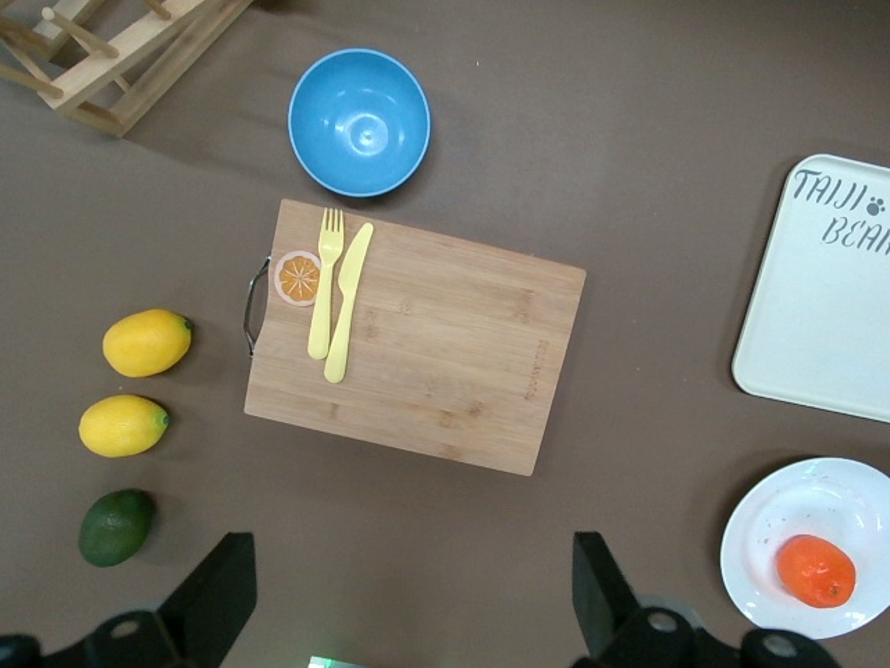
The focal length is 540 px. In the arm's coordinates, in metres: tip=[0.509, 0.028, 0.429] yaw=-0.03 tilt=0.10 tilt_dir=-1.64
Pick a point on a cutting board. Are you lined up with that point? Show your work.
Cutting board: pixel (462, 323)
Where the gripper would land: (441, 323)
Offset right in the picture ≈ 0.023 m
Offset up in the picture ≈ -0.001 m
Picture right, in the arm's axes = (cos(yaw), sin(yaw)) = (cos(-0.03), sin(-0.03)) = (1.000, -0.030)
Picture up, in the arm's axes = (-sin(yaw), cos(yaw)) = (0.030, 1.000)
Move = offset right * picture right + offset up * picture up = 0.023 * (1.000, -0.030) + (-0.001) * (0.030, 1.000) = (0.023, -0.002) m
Goal = tip + move = (0.509, 0.028) + (0.023, -0.002) = (0.532, 0.026) m
Length of the move = sqrt(0.023^2 + (-0.002)^2) = 0.023 m
Lined up (within 0.02 m)? 0.023 >= 0.02, so no
